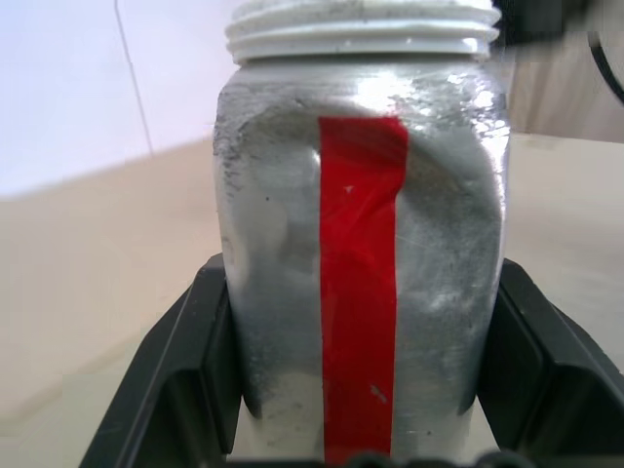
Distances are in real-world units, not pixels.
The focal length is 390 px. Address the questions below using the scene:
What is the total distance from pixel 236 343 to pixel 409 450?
0.037m

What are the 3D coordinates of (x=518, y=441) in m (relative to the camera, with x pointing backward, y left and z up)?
(-0.065, -0.035, -0.035)

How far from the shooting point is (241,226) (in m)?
0.061

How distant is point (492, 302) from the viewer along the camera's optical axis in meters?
0.065

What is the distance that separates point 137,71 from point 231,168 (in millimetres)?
681

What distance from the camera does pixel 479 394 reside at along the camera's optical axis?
0.245 feet

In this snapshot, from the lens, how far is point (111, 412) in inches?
2.23

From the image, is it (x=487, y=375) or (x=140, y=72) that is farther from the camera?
(x=140, y=72)

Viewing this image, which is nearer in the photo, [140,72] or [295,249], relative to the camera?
[295,249]

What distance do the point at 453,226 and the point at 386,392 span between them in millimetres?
30

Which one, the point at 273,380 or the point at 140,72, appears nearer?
the point at 273,380

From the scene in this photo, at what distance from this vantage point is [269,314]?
63mm

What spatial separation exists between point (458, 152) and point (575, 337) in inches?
1.39

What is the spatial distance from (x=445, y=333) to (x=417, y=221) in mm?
20

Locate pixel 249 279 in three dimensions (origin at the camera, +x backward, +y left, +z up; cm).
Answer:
(-6.3, 1.0, -0.7)

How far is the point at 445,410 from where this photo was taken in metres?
0.068

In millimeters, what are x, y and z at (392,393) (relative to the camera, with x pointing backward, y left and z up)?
(-65, -14, -27)

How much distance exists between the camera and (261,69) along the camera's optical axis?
0.060m

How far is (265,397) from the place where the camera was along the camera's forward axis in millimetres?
70

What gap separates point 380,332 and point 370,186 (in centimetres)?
2.3

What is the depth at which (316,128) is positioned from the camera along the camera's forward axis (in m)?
0.056
